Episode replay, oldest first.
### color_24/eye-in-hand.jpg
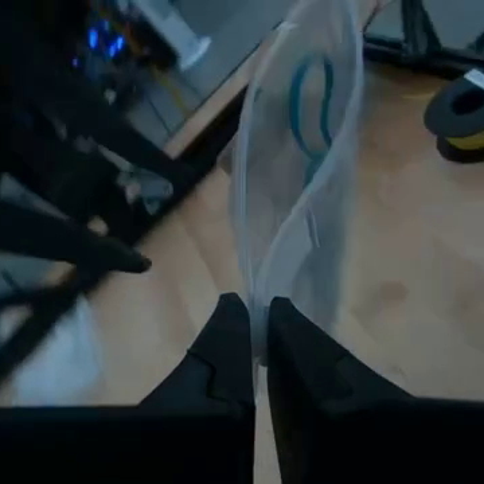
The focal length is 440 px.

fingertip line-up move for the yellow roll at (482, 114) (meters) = right: 0.191, then up: 0.032
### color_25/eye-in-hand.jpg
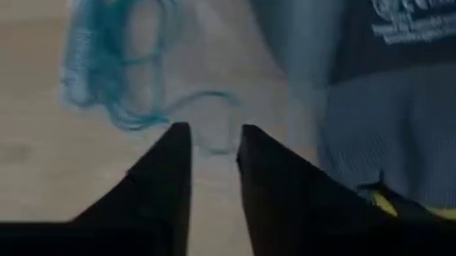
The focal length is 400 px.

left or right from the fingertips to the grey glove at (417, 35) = right
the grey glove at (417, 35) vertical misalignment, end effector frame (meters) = up: 0.014
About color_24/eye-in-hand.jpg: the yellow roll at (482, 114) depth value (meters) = 0.321
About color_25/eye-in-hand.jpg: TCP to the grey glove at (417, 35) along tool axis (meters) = 0.058
